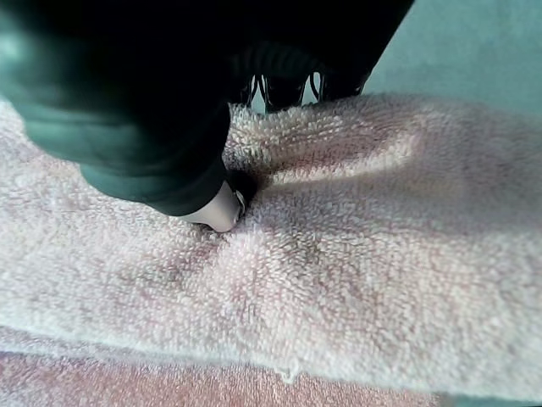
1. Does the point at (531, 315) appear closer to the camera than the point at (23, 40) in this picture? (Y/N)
N
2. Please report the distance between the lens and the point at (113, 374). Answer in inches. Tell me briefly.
4.1in.
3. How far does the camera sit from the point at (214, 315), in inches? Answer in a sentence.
It's about 3.4in away.
